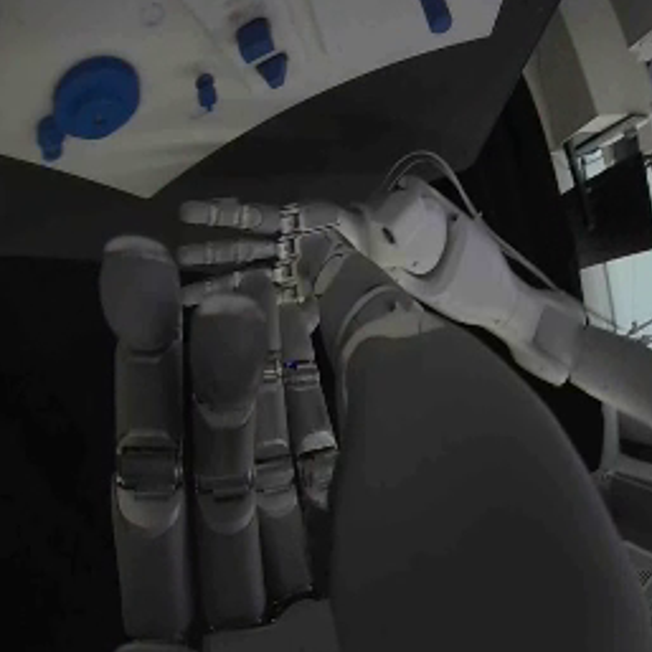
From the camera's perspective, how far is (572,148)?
50.19 inches

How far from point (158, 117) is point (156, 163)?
0.061m

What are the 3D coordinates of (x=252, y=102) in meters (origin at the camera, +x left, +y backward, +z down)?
(0.069, -0.289, -0.162)

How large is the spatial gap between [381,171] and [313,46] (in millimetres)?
328

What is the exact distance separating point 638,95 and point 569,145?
0.393 m

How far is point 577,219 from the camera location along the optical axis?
1397 mm

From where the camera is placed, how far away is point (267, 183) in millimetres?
453

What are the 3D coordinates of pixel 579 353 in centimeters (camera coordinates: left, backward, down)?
(-42.3, -47.0, 2.5)

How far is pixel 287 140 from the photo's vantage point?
375 mm

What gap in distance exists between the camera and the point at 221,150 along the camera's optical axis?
1.117 ft

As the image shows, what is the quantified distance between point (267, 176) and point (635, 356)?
0.555 meters

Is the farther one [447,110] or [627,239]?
[627,239]

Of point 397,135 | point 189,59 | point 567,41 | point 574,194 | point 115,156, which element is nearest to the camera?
point 189,59

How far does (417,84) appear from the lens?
13.50 inches

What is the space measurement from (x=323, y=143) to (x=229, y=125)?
0.450 feet

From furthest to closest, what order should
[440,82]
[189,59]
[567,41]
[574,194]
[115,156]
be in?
[574,194] > [567,41] > [440,82] > [115,156] > [189,59]

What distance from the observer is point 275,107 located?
1.018 ft

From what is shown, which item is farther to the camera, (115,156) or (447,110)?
(447,110)

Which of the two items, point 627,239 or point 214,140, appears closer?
point 214,140

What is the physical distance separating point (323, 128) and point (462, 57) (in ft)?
0.541

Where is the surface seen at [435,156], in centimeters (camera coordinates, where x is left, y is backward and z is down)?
(-18.3, -55.8, -24.4)

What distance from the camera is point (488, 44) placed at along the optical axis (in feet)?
0.958

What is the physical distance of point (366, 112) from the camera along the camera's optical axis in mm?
374
